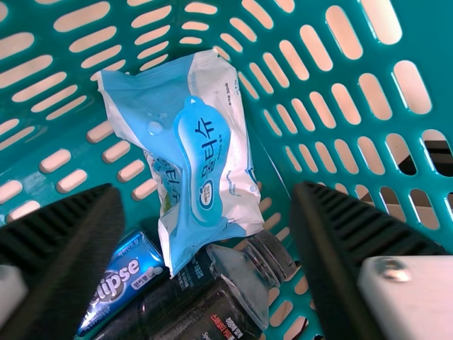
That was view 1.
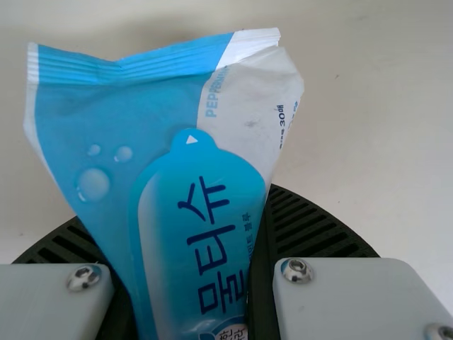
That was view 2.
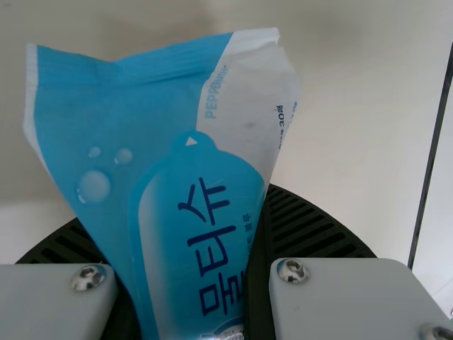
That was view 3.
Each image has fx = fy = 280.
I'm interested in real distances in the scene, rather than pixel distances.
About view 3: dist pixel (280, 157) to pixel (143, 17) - 11.0 centimeters.
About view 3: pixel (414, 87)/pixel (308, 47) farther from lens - Pixel (414, 87).
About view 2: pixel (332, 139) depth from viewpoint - 17.0 centimeters.
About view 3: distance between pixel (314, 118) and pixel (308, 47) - 4.6 centimeters.
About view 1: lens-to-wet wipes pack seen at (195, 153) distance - 17.2 centimeters.
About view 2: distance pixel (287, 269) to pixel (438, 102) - 19.7 centimeters.
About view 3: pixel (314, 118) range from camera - 18.9 centimeters.
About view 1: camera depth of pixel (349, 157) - 17.4 centimeters.
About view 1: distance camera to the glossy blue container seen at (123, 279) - 18.9 centimeters.
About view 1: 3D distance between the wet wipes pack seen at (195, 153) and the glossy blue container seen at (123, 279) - 10.2 centimeters.
